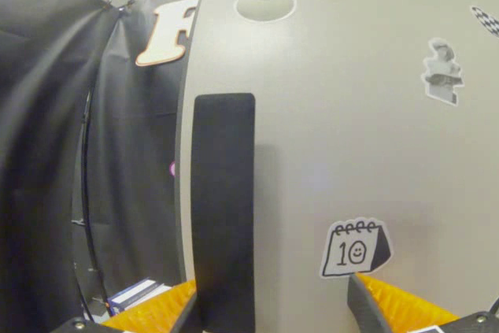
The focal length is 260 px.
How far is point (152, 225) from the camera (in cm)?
55.2
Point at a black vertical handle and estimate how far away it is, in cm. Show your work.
Position in the image: (222, 164)
Opposite edges: (190, 214), (253, 214)
Apparent size = 253 - 190 = 63 px
Physical size ≈ 3.0 cm
Distance = focal length * physical size / apparent size = 260 * 3.0 / 63 = 12.4 cm
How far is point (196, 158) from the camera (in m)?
0.12
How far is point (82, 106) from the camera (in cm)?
49.8
